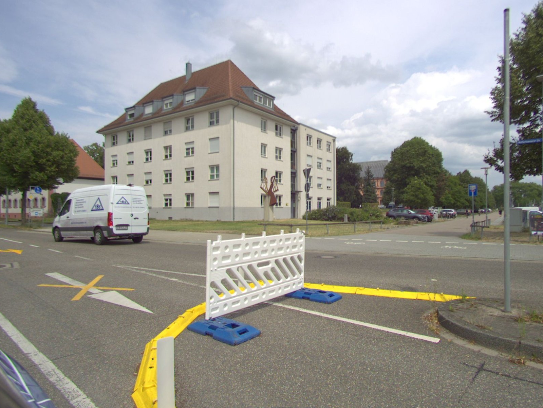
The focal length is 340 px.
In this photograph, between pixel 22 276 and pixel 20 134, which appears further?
pixel 20 134

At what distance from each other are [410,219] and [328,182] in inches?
643

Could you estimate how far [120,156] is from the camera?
44.8m

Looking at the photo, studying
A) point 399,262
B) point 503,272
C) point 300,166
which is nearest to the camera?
point 503,272

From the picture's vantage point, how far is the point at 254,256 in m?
10.8

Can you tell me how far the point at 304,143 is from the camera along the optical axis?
146ft

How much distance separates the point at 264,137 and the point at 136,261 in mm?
29171

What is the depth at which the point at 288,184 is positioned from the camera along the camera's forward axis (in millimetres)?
41196

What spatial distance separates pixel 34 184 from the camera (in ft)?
99.6

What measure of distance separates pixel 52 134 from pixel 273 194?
70.4ft

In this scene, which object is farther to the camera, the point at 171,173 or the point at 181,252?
the point at 171,173

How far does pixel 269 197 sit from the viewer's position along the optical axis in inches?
1291

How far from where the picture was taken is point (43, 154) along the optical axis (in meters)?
30.2

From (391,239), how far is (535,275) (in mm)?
9351

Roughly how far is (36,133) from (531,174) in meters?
36.9

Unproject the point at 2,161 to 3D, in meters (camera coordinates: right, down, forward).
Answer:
(-22.67, -3.48, 29.49)

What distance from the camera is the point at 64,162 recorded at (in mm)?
31288

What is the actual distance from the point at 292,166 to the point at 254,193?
9.95 m

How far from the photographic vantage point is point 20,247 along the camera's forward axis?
14.5 m

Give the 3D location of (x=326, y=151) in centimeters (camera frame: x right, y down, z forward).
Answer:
(809, -750, 4945)

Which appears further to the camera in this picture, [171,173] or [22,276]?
[171,173]

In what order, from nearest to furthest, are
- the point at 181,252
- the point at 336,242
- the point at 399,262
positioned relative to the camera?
the point at 399,262 → the point at 181,252 → the point at 336,242

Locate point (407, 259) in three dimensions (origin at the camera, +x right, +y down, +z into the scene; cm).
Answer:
(403, 159, 990)
